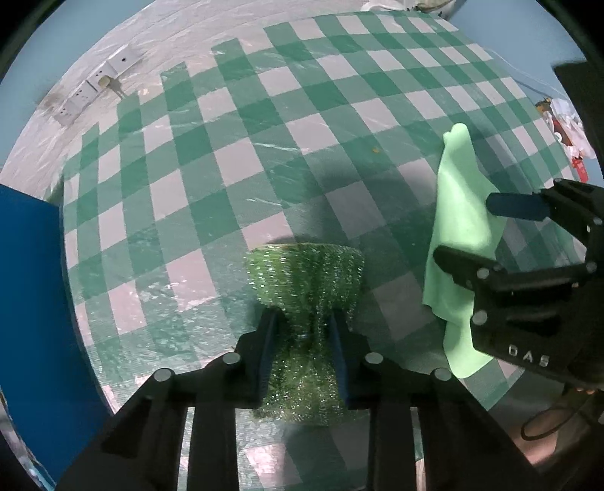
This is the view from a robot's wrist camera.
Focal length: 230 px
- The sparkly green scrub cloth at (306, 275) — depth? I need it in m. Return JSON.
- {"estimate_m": 0.125}
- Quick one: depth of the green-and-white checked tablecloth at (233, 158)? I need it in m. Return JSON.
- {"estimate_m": 0.158}
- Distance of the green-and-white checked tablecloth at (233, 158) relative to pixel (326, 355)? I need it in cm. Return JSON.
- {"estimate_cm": 14.8}
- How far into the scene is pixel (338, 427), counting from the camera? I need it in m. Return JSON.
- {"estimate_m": 0.117}
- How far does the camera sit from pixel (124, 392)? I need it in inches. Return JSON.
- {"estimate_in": 4.6}
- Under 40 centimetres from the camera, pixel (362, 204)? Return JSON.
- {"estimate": true}
